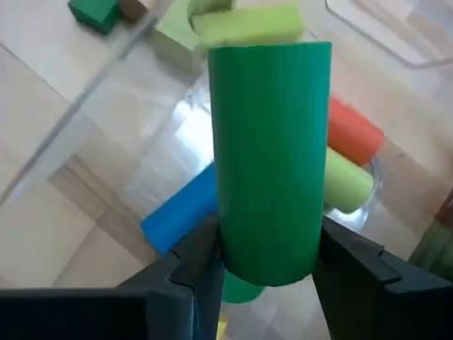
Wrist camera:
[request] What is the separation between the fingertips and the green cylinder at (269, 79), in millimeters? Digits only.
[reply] 58
